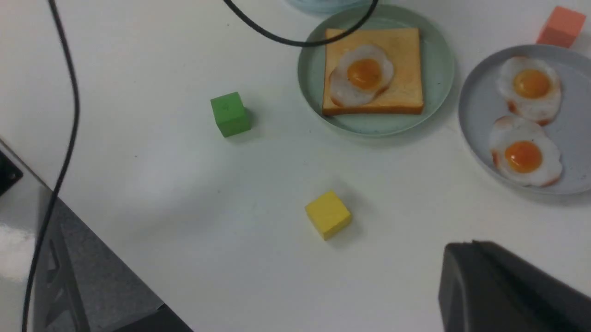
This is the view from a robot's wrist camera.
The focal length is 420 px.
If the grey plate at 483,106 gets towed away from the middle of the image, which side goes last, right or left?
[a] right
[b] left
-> b
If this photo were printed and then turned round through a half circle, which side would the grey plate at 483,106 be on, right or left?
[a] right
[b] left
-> b
